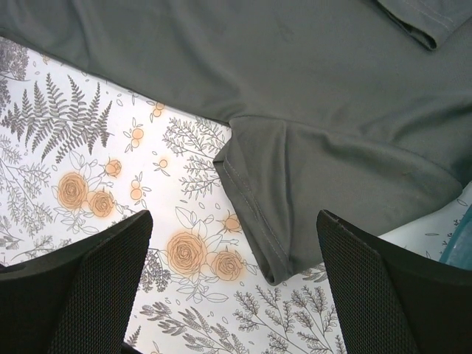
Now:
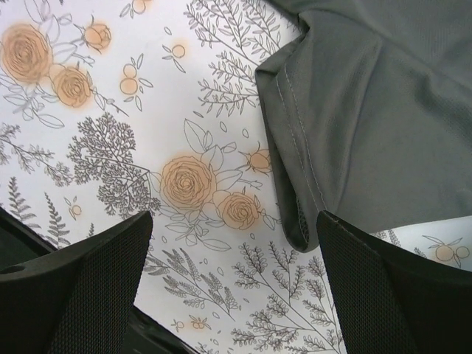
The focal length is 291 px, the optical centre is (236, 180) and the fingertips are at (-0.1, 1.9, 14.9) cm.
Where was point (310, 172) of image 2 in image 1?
[264, 222]
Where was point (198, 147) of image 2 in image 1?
[188, 224]
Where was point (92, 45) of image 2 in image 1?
[111, 174]
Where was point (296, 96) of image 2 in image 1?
[238, 173]
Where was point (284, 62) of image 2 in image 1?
[225, 153]
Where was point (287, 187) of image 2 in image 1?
[253, 239]
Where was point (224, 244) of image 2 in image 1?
[222, 295]
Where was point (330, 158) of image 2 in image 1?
[275, 208]
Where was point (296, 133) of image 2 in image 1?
[247, 197]
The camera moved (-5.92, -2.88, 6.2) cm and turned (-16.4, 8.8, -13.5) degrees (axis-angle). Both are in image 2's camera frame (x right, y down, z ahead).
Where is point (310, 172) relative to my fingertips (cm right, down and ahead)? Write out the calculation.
Match in image 1: (264, 222)
Lens distortion: small
With the camera's turn undone = (264, 222) rotated by (16.4, -8.8, 13.5) degrees = (219, 139)
Disparity in x = 219 − 310 = -91 px
Pixels from centre = 219 − 236 = -17 px
Depth = (focal length × move right − pixels from centre × move ahead) / disparity = (291 × (-5.92) − (-17) × 6.2) / (-91) = (-1722.72 − (-105.4)) / (-91) = -1617.32 / (-91) = 17.8 cm
Right of the camera = (x − centre x) × depth / focal length = (310 − 236) × 17.8 / 291 = 4.5 cm
Down from the camera = (y − centre y) × depth / focal length = (172 − 180) × 17.8 / 291 = -0.5 cm
Offset = (right, down, depth) − fingertips = (4.5, -0.5, 17.8) − (-0.1, 1.9, 14.9) = (4.6, -2.4, 2.9) cm
Would closing now pinch that exact spot? no
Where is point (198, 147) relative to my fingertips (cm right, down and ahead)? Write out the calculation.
Match in image 1: (188, 224)
Lens distortion: small
With the camera's turn undone = (188, 224) rotated by (16.4, -8.8, 13.5) degrees = (141, 122)
Disparity in x = 141 − 198 = -57 px
Pixels from centre = 141 − 236 = -95 px
Depth = (focal length × move right − pixels from centre × move ahead) / disparity = (291 × (-5.92) − (-95) × 6.2) / (-57) = (-1722.72 − (-589)) / (-57) = -1133.72 / (-57) = 19.9 cm
Right of the camera = (x − centre x) × depth / focal length = (198 − 236) × 19.9 / 291 = -2.6 cm
Down from the camera = (y − centre y) × depth / focal length = (147 − 180) × 19.9 / 291 = -2.3 cm
Offset = (right, down, depth) − fingertips = (-2.6, -2.3, 19.9) − (-0.1, 1.9, 14.9) = (-2.5, -4.2, 5.0) cm
Would closing now pinch that exact spot? no
